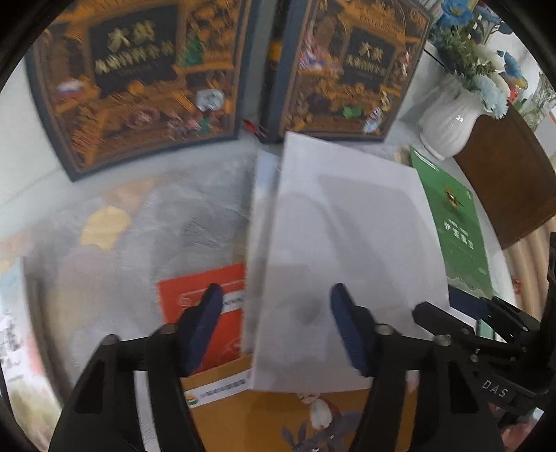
Depth estimate for pixel (429,194), please. (Unit: cm) Roughly is fine. Tell me briefly.
Answer:
22 cm, roughly.
Depth estimate for pixel (375,356), please. (Unit: cm) Roughly is fine. Tell me briefly.
Answer:
6 cm, roughly.
Depth estimate for pixel (257,367), please. (Unit: cm) Roughly is fine. Tell me briefly.
Answer:
11 cm, roughly.
Depth estimate for pixel (319,95), please. (Unit: cm) Roughly is fine. Tell me briefly.
Answer:
18 cm, roughly.
Depth estimate for pixel (441,156), please. (Unit: cm) Roughly is fine. Tell me briefly.
Answer:
32 cm, roughly.
Depth estimate for pixel (369,158), please. (Unit: cm) Roughly is fine. Tell me briefly.
Answer:
21 cm, roughly.
What is the depth value of pixel (301,281)? (Unit: cm) Roughly is fine. Tell me briefly.
Answer:
It's roughly 14 cm from the lens.
Can you measure pixel (429,194) to pixel (301,281)? (Unit: cm) Roughly is fine. Tell me briefly.
Answer:
That's roughly 22 cm.
